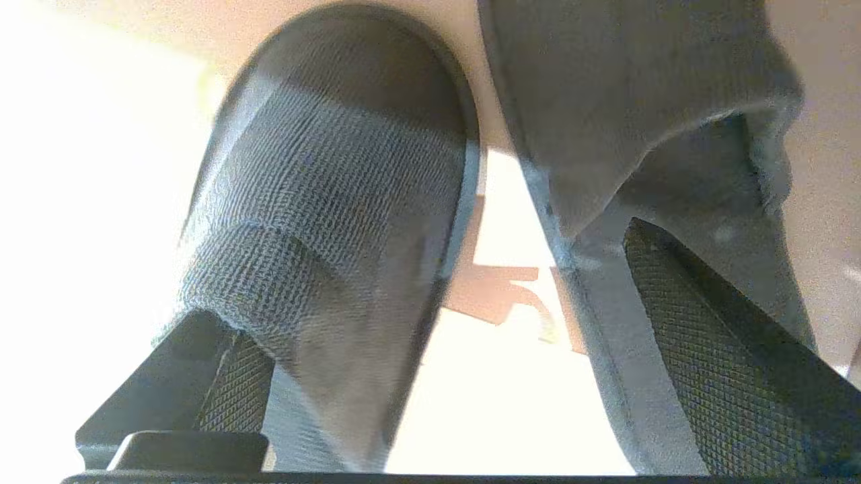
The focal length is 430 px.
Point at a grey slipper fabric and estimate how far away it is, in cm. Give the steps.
Pixel: (683, 150)
Endpoints: (552, 250), (788, 169)
Span in pixels = √((788 - 552)² + (250 - 169)²) = 250 px
Physical span ≈ 9.1 cm
Depth = focal length · physical span / span in pixels = 430 · 9.1 / 250 = 15.7 cm
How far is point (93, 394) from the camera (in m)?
0.27
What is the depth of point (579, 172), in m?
0.16
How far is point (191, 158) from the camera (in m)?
0.18
